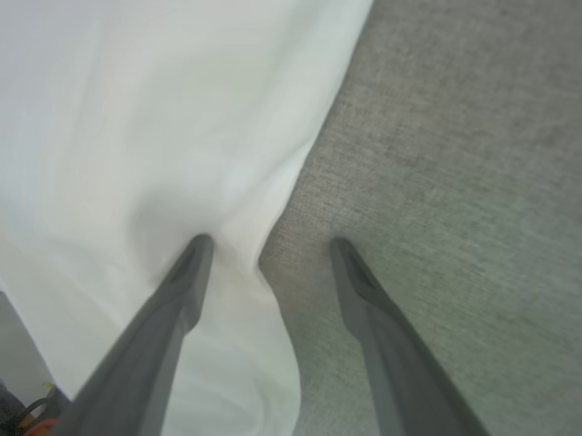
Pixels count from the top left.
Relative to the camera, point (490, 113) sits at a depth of 3 inches.
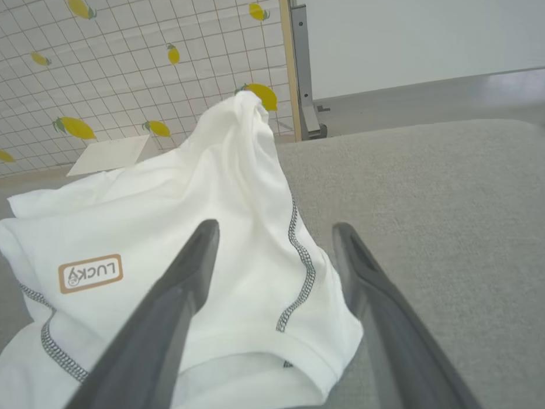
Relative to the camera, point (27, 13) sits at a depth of 25 inches.
